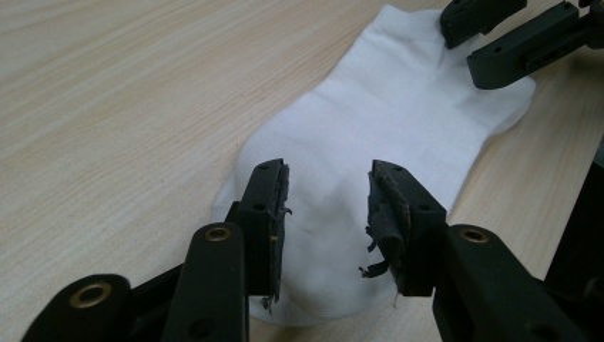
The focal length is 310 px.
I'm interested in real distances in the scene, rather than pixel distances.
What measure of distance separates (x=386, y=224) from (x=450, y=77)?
0.126 m

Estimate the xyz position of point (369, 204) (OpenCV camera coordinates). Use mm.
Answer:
(21, 10, 95)

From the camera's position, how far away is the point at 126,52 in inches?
5.98

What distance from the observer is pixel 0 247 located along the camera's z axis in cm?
10.4

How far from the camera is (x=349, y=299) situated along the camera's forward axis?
10.9 cm

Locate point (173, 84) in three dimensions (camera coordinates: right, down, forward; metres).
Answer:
(-0.062, -0.041, 0.147)

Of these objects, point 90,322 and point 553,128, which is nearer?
point 90,322

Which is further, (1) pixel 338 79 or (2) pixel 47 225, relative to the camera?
(1) pixel 338 79

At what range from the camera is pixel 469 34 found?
0.542ft

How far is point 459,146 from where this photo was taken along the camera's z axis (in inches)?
5.98

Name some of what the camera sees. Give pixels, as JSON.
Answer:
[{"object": "sock", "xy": [366, 163]}]

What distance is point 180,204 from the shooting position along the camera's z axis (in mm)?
121

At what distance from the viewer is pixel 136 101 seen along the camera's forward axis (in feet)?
0.457

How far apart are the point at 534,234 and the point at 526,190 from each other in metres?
0.023

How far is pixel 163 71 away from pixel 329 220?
11.0 cm

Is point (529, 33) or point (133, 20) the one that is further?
point (133, 20)

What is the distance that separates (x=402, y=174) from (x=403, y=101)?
8.5cm

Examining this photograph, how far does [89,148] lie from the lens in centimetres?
12.5
